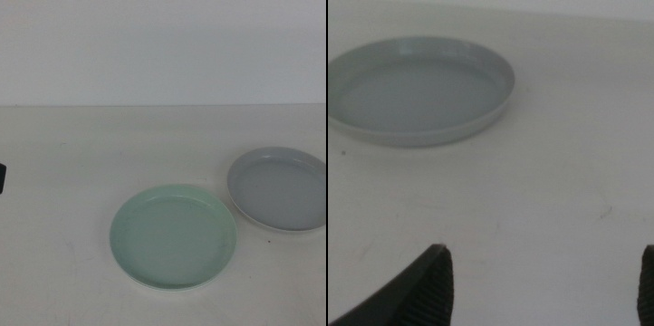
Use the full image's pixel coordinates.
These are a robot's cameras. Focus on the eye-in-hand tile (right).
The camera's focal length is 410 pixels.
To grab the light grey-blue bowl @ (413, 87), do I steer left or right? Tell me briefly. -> left
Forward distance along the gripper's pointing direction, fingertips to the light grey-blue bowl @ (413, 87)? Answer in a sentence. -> That'd be 312 mm.
